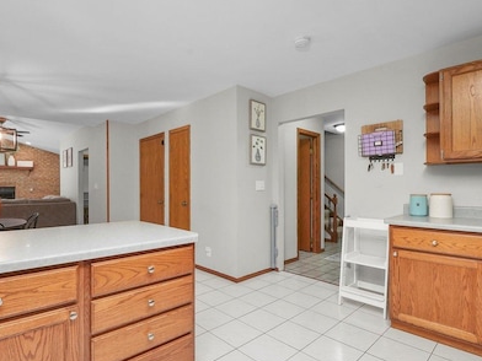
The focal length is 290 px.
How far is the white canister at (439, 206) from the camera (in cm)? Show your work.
Edge pixels: (441, 192), (441, 219)
True size: about 22.1 cm
Apparent size = 219 - 192 = 27 px
Distance = focal length * true size / apparent size = 290 * 22.1 / 27 = 237.4 cm
